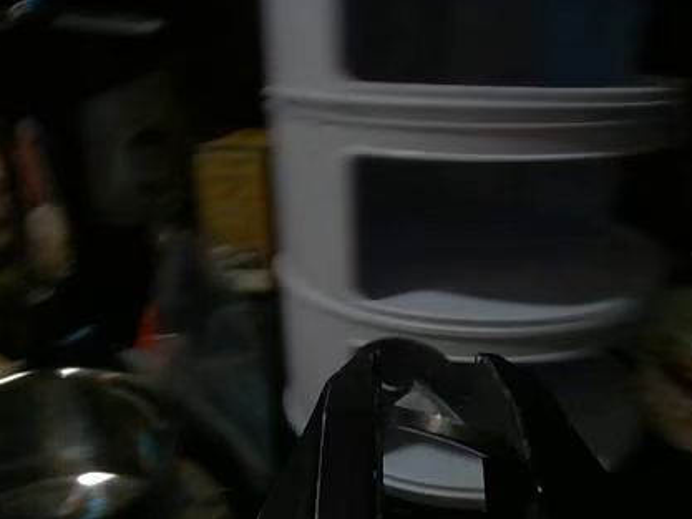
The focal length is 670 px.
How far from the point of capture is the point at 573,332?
35.6cm

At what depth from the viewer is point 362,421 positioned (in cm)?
7.8

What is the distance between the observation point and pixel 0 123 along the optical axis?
1.767ft

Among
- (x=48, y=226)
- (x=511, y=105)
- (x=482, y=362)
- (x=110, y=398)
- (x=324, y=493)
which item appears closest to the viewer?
(x=324, y=493)

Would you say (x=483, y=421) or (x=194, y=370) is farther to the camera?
(x=194, y=370)

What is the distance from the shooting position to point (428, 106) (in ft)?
1.006

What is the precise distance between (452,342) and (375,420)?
272mm

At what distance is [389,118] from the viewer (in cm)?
31.4

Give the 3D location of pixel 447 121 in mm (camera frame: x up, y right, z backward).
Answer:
(63, 46, -308)

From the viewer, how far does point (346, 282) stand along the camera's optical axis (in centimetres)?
36.1

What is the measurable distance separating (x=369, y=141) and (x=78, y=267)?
1.212 feet

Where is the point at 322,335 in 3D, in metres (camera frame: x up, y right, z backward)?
(-0.041, -0.012, -0.361)

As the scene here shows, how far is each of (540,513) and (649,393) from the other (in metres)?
0.387

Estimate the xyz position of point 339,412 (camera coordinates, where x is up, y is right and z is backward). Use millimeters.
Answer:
(-18, -1, -80)

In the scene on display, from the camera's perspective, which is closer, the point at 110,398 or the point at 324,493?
the point at 324,493

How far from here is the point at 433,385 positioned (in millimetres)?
86

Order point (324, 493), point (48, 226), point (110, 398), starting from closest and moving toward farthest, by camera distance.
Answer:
1. point (324, 493)
2. point (110, 398)
3. point (48, 226)

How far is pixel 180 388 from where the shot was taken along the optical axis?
45.4 centimetres

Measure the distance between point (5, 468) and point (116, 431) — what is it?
0.064 metres

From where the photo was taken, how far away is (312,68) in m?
0.334

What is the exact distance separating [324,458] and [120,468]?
35.2 cm

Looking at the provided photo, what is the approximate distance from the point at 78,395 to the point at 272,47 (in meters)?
0.220
